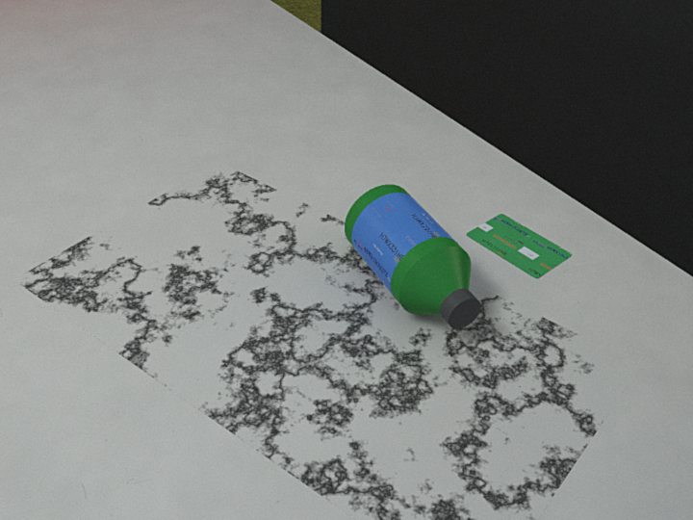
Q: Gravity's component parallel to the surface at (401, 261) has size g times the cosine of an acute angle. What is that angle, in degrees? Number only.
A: 39
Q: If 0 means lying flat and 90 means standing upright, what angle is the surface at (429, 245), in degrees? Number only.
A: 7
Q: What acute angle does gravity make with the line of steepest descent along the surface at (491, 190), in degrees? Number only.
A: 90
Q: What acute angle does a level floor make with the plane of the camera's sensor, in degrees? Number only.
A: 51
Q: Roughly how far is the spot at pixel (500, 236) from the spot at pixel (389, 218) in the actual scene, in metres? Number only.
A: 0.144
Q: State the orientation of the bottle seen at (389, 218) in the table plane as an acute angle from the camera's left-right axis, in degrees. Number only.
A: 63
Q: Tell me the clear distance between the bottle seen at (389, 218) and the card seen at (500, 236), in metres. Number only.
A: 0.058
